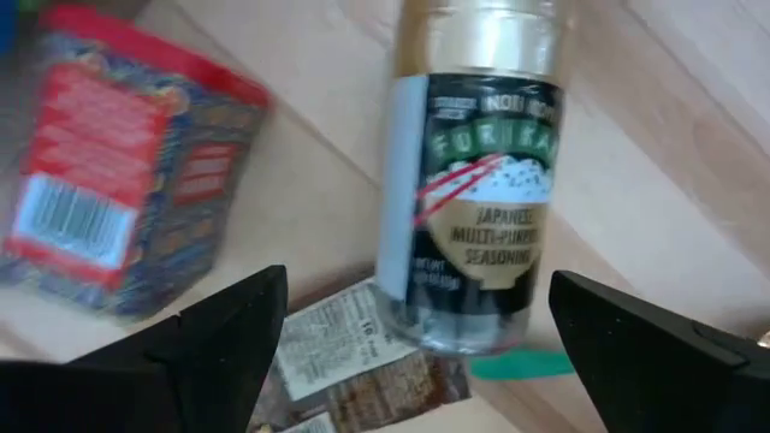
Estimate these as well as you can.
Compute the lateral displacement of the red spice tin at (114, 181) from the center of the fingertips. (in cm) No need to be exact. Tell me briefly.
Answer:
Close to 8 cm to the left.
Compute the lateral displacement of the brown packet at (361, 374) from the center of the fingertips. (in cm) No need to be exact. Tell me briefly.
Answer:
Close to 2 cm to the left.
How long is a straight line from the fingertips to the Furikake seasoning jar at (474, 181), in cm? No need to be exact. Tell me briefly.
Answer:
It measures 3 cm.
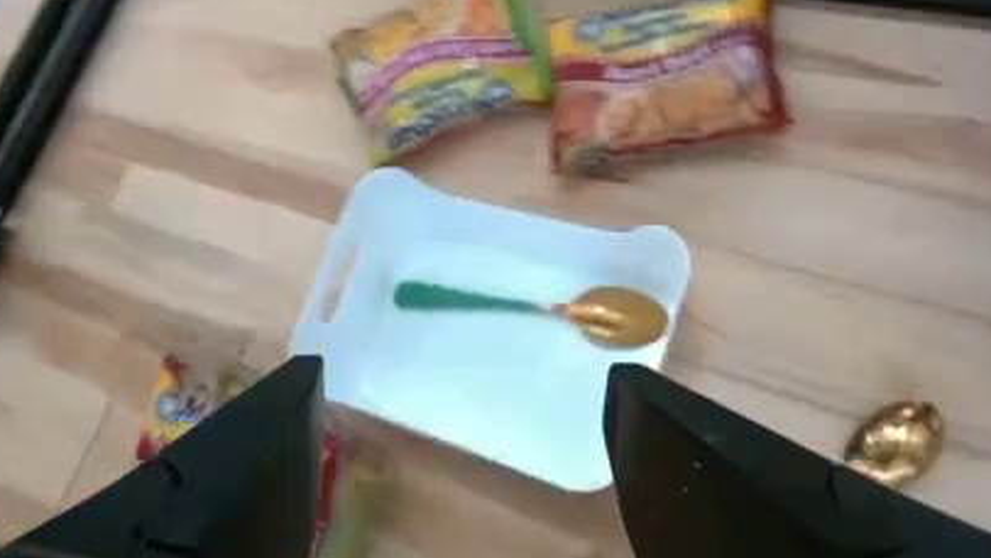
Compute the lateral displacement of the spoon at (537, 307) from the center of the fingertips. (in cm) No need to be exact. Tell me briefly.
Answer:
Close to 8 cm to the right.
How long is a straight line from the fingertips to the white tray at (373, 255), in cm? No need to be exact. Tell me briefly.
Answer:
It measures 39 cm.
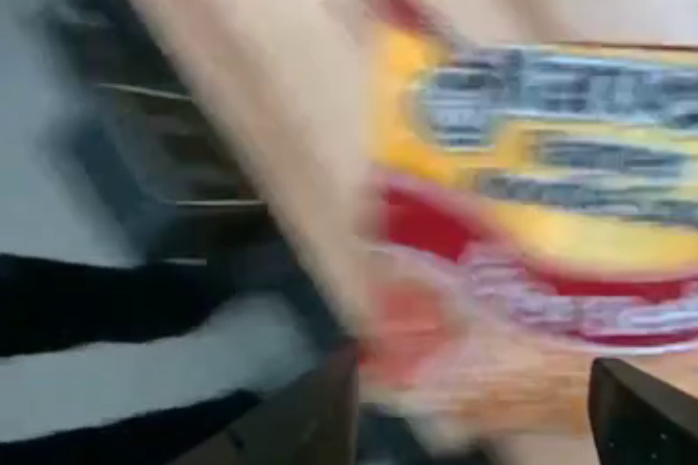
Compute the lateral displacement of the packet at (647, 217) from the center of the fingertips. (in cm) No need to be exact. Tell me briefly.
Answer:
Close to 4 cm to the right.
